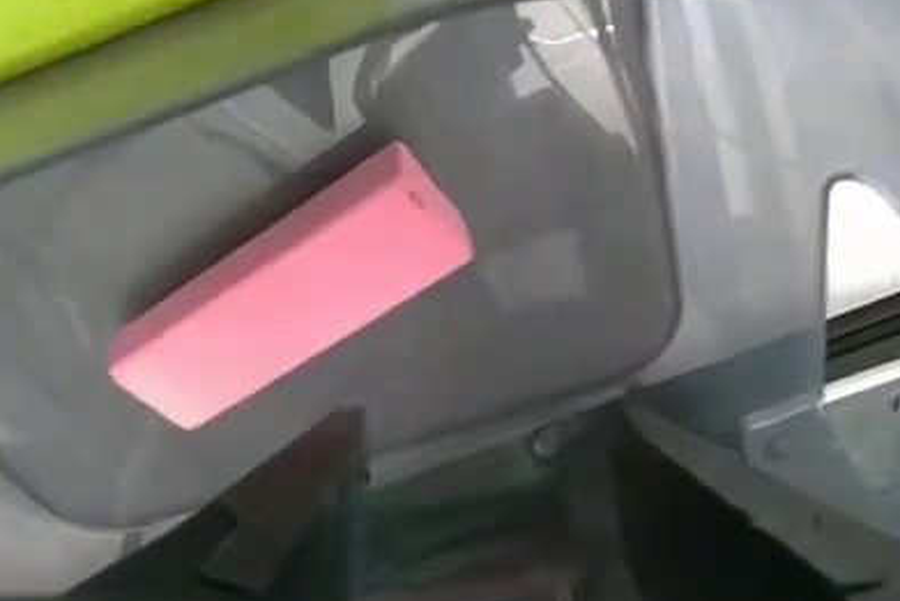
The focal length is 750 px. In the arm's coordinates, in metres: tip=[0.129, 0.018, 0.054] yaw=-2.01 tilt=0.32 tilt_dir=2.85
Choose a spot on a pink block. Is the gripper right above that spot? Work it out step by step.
Pink block: at (357, 252)
Where the gripper would land: (462, 243)
Error right in the picture ≈ -0.021 m
Error up in the picture ≈ 0.001 m
Picture right, in the arm's axes = (cos(yaw), sin(yaw)) = (cos(-2.01), sin(-2.01)) = (-0.425, -0.905)
Picture up, in the arm's axes = (-sin(yaw), cos(yaw)) = (0.905, -0.425)
Move = error right × picture right + error up × picture up = -0.021 × (-0.425, -0.905) + 0.001 × (0.905, -0.425) = (0.010, 0.019) m
Goal = tip + move = (0.129, 0.018) + (0.010, 0.019) = (0.139, 0.037) m
Length of the move = √(0.010² + 0.019²) = 0.021 m
Lined up (within 0.02 m)? 0.021 ≥ 0.02, so no
